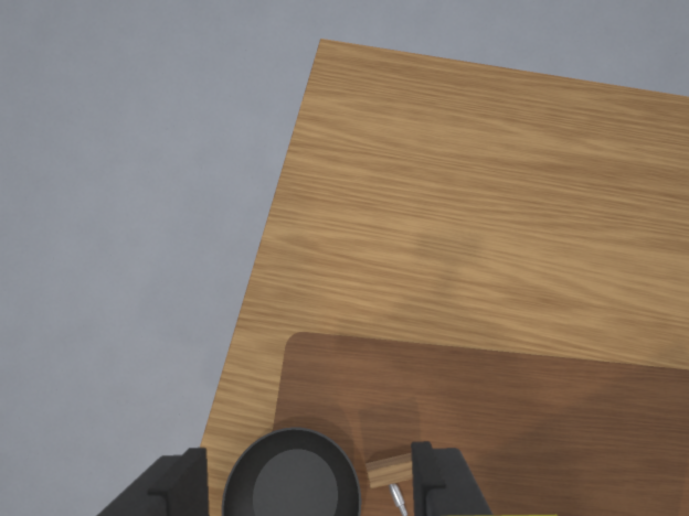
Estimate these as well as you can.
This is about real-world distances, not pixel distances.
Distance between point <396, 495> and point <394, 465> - 44 millimeters
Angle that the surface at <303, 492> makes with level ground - 0°
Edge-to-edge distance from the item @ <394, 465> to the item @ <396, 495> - 4 millimeters
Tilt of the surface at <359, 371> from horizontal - 0°
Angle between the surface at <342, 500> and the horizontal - 39°
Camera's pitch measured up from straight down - 20°
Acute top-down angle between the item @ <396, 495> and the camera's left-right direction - 66°
